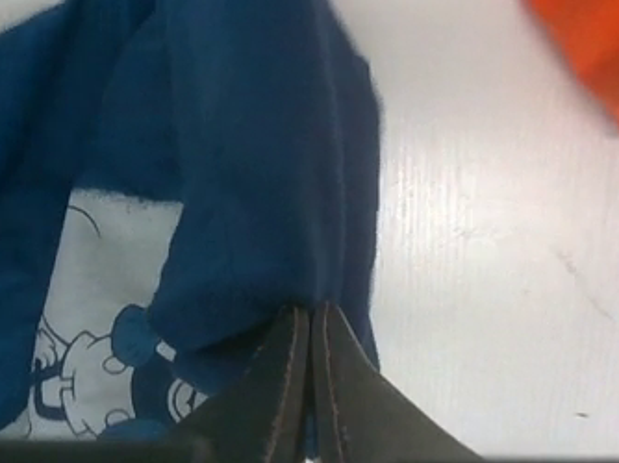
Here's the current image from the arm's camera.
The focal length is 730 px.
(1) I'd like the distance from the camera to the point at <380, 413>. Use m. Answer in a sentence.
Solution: The point at <380, 413> appears at a camera distance of 0.090 meters.
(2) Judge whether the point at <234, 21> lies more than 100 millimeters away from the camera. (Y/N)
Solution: Y
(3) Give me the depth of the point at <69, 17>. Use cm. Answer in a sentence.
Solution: From the viewpoint of this photo, the point at <69, 17> is 29.4 centimeters away.
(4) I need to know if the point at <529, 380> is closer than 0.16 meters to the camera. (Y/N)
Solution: N
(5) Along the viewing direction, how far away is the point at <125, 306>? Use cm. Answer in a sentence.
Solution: The point at <125, 306> lies at roughly 28.1 centimeters from the camera.
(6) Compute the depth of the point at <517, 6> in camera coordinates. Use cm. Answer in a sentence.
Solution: The point at <517, 6> sits 32.8 centimeters from the camera.
